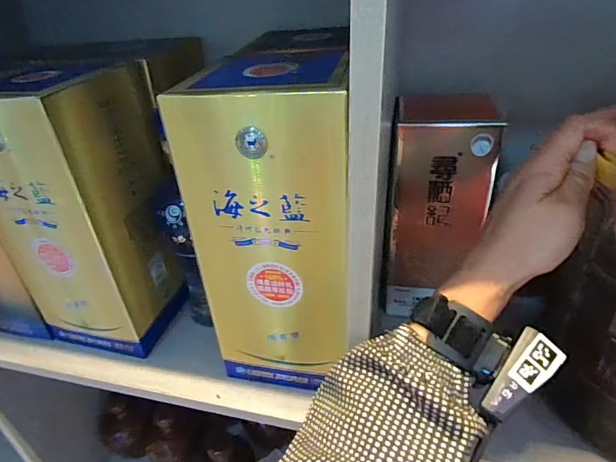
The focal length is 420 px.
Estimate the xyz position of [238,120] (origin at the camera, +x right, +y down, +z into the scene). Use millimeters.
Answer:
(-47, -74, 276)

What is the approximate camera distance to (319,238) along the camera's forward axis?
321 mm

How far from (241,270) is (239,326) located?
0.07 m

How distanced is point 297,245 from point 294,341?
0.12 meters

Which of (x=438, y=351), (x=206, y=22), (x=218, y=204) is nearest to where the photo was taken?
(x=438, y=351)

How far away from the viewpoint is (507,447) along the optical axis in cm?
37.9

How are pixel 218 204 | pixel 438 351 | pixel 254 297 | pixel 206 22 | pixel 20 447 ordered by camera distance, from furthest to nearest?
pixel 20 447, pixel 206 22, pixel 254 297, pixel 218 204, pixel 438 351

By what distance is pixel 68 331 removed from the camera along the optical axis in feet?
1.56

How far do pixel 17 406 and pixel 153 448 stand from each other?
0.24 meters

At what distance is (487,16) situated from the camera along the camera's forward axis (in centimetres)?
45.1

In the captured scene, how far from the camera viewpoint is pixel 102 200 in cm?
37.7

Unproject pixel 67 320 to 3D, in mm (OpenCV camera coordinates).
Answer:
(-277, 103, 459)

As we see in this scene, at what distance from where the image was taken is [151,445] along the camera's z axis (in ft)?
2.46

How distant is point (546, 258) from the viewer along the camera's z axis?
281 millimetres

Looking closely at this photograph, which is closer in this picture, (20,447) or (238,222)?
(238,222)

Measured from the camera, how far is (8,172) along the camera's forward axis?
14.09 inches

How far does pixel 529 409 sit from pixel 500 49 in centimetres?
36.4

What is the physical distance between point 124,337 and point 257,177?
27.7 cm

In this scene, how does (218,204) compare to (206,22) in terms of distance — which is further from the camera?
(206,22)

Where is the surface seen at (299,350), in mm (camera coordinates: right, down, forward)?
(-10, 114, 400)

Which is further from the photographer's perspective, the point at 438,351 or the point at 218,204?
the point at 218,204

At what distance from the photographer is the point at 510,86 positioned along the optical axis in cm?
47.7

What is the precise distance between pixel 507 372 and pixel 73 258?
40.0cm
